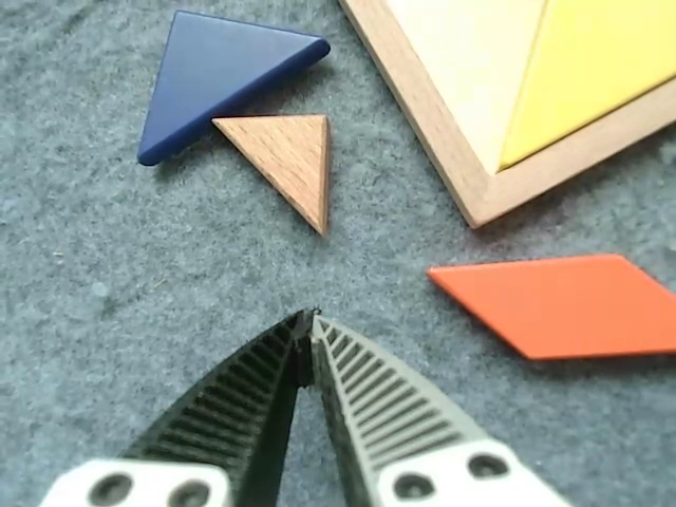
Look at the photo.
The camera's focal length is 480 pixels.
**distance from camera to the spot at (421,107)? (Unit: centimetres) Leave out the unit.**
13

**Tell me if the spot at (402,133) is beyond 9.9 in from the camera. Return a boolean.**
false

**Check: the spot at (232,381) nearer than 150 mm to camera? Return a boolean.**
true

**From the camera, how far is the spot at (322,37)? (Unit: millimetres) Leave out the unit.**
145

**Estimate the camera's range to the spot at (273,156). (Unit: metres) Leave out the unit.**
0.13

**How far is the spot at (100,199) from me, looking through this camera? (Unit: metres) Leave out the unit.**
0.15

